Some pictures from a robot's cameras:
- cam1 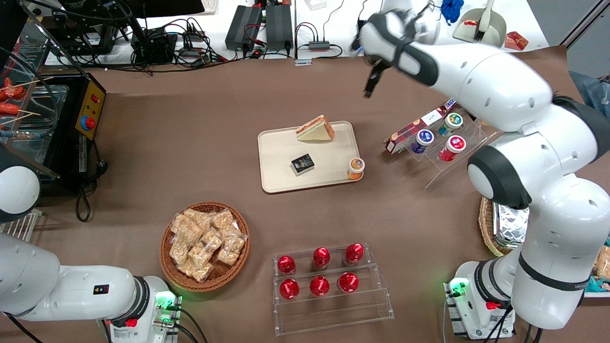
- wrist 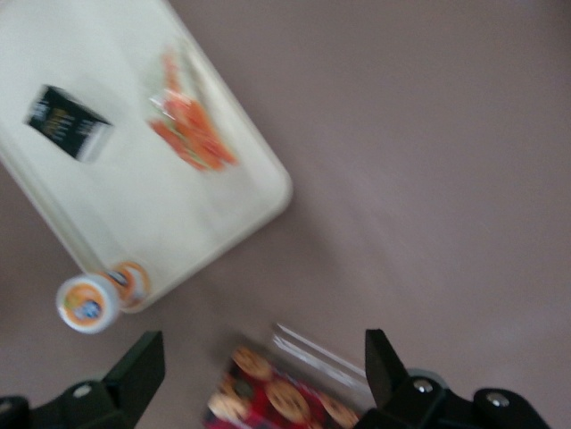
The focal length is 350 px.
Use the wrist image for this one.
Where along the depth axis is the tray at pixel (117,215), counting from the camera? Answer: 0.408 metres.
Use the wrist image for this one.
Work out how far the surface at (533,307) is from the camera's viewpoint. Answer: 0.383 metres.
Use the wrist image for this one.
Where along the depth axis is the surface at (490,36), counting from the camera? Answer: 0.362 metres.
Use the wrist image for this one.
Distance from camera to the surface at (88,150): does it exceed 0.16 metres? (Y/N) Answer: Y.
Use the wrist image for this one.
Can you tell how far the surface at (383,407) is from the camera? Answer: 0.082 metres.
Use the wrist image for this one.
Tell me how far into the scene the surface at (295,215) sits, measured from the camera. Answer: 0.394 metres.
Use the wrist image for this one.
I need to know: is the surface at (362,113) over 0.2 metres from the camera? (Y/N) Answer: Y.
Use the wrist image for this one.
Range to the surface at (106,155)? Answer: 0.403 metres.
